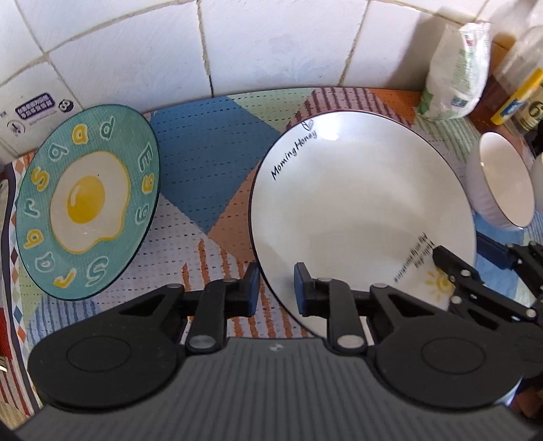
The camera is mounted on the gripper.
- closer to camera (point (87, 159) vs point (434, 115)): Point (87, 159)
- range point (105, 248) to point (434, 115): 39.7 cm
- estimated depth of point (400, 178): 20.2 cm
